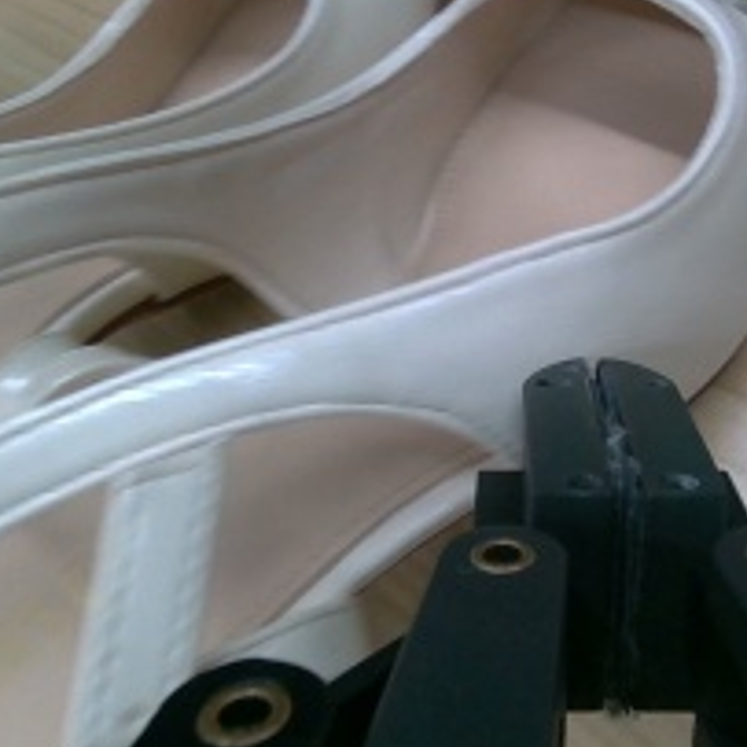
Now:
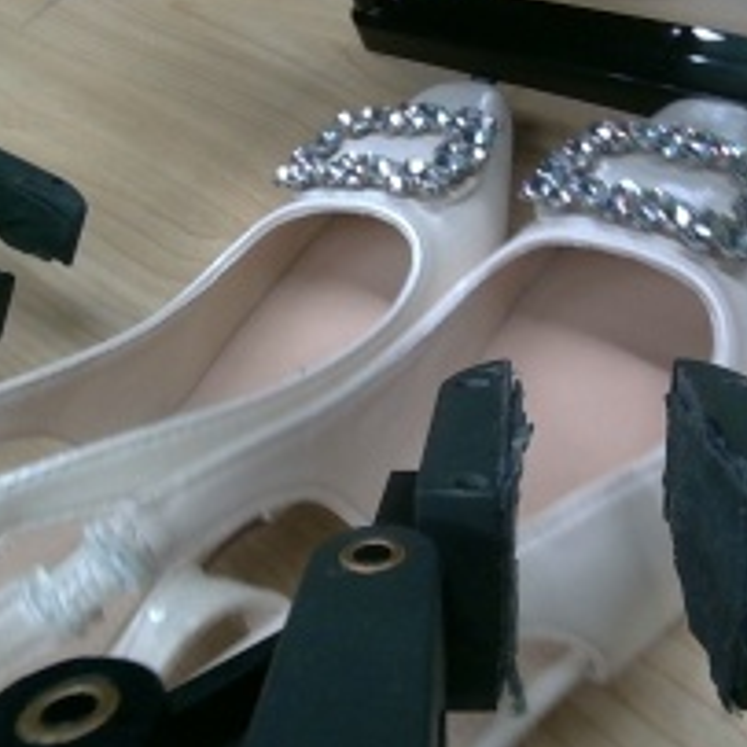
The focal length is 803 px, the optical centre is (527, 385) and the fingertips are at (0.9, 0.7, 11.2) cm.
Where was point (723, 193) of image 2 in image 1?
out of view
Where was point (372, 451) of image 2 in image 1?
[295, 217]
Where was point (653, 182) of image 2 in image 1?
out of view
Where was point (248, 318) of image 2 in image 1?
[164, 98]
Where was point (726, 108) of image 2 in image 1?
out of view
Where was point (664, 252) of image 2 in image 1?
out of view
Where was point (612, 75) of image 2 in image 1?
out of view
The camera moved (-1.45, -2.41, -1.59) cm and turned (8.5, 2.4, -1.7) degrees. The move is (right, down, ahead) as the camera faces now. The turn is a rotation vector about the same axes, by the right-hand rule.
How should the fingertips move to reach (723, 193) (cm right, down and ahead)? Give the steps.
Same point in image 1: out of view, so can't triangulate
Estimated depth ≈ 16.9 cm
Right of the camera = (x - centre x) * depth / focal length = (723 - 527) * 16.9 / 803 = 4.1 cm
Down from the camera = (y - centre y) * depth / focal length = (193 - 385) * 16.9 / 803 = -4.0 cm
From the fingertips = (right, down, depth) - fingertips = (4.1, -4.0, 16.9) - (0.9, 0.7, 11.2) = (3.2, -4.7, 5.7) cm
Between the fingers? no
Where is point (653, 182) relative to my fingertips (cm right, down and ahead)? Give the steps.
Same point in image 1: out of view, so can't triangulate
Estimated depth ≈ 17.2 cm
Right of the camera = (x - centre x) * depth / focal length = (653 - 527) * 17.2 / 803 = 2.7 cm
Down from the camera = (y - centre y) * depth / focal length = (182 - 385) * 17.2 / 803 = -4.3 cm
From the fingertips = (right, down, depth) - fingertips = (2.7, -4.3, 17.2) - (0.9, 0.7, 11.2) = (1.8, -5.0, 6.0) cm
Between the fingers? no
